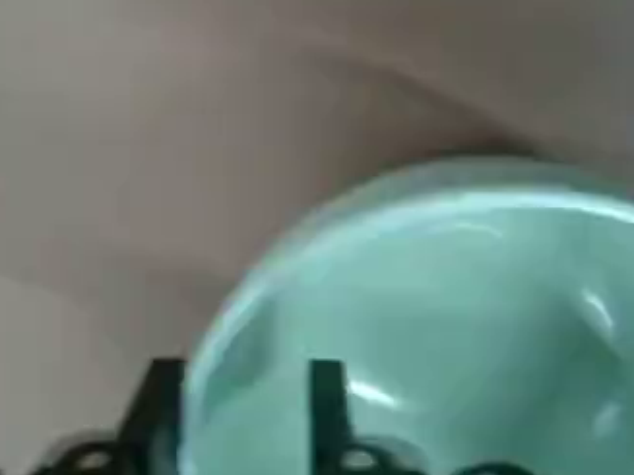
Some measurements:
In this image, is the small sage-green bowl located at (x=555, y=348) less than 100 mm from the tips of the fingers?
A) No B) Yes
B
